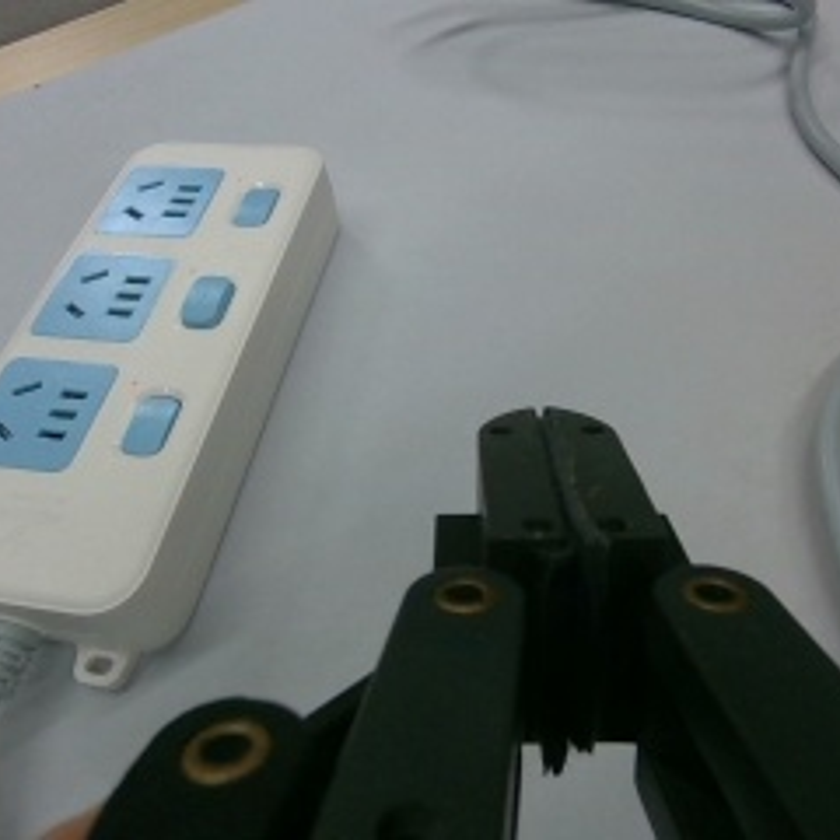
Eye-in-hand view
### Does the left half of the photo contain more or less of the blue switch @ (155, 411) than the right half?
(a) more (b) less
a

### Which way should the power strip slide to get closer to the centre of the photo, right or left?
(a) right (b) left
a

